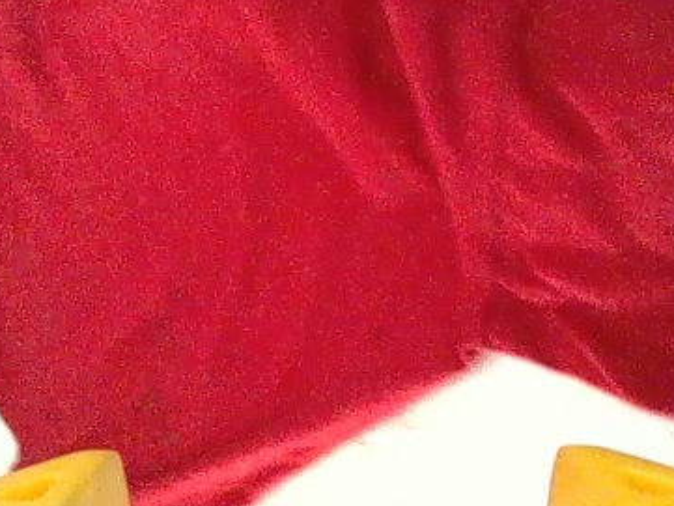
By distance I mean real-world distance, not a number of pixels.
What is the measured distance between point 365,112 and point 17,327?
0.35 metres

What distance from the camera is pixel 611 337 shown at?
9.96 inches

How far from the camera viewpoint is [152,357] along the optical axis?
0.43m

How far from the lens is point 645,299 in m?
0.24

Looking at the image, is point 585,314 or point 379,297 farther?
point 379,297

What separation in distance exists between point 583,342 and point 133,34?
304 mm

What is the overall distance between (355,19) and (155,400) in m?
0.25

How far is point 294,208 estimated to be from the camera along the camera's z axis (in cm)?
34.9

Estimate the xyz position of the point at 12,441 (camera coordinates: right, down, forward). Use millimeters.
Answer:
(-247, 143, 559)

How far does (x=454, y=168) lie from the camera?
274 mm

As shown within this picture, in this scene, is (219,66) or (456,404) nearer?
(456,404)

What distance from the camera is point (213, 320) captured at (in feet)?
1.29

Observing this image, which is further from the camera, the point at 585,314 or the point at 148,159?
the point at 148,159

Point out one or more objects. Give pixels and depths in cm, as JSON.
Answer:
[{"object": "t-shirt", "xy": [351, 114], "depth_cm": 31.5}]

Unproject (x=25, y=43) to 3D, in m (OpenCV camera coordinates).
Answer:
(-0.214, -0.143, 0.489)

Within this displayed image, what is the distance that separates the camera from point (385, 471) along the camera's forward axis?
0.33 m

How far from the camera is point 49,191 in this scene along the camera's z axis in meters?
0.49

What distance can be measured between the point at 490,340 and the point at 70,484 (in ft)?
0.72
